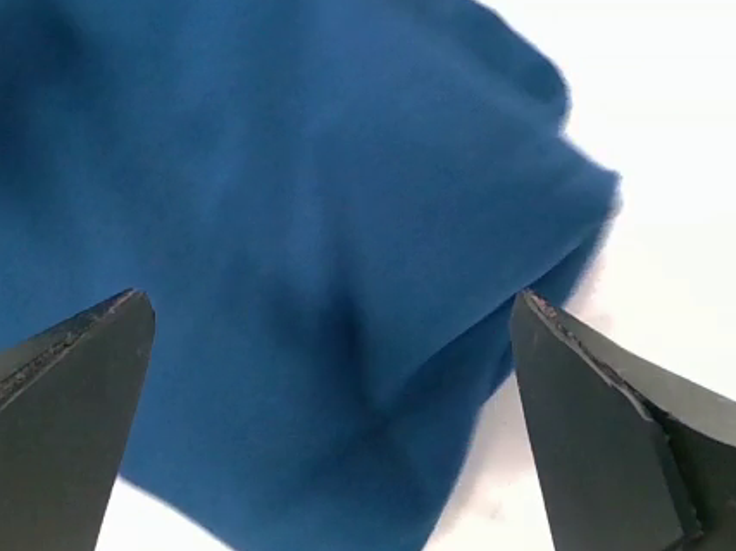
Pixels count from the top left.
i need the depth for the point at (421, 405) 0.218 meters
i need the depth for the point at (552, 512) 0.124 meters
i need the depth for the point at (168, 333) 0.243 meters
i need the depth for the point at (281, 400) 0.233 meters
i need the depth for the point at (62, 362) 0.105 meters
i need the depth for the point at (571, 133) 0.211 meters
